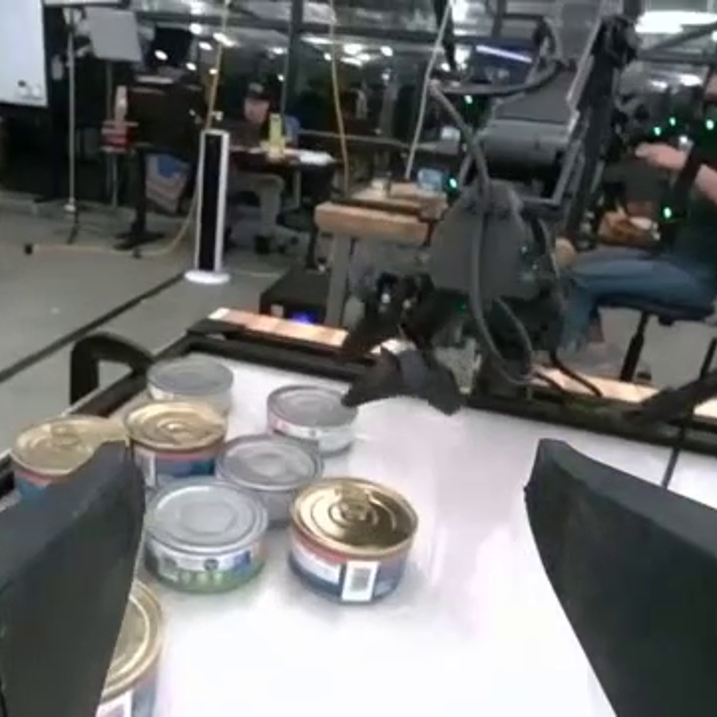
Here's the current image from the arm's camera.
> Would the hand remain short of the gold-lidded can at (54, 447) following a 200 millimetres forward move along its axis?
yes
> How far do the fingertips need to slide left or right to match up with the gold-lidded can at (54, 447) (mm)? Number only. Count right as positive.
-175
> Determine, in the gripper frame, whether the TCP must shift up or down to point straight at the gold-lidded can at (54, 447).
down
